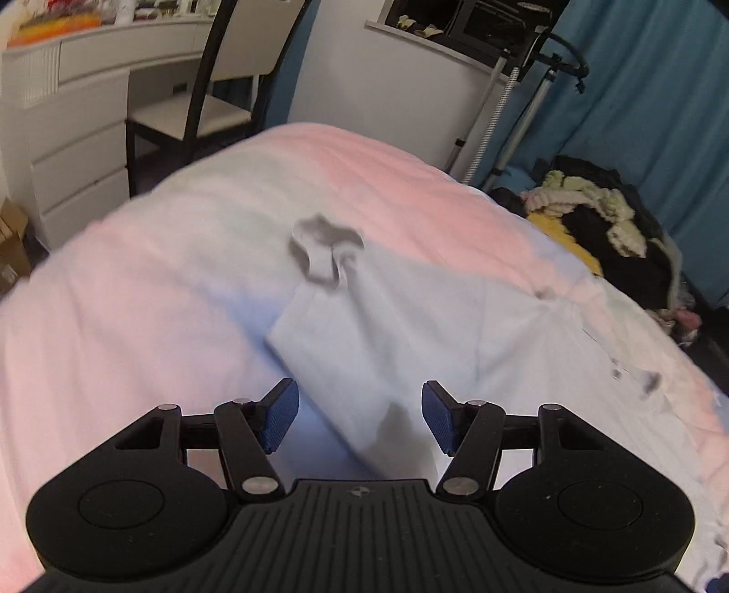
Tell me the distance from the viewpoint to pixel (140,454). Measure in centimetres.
approx. 6 cm
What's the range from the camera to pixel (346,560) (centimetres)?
approx. 4 cm
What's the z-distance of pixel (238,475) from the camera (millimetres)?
approx. 63 mm
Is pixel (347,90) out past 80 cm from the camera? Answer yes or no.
yes
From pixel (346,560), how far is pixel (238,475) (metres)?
approx. 0.03 m
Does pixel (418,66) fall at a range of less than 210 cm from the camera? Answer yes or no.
yes
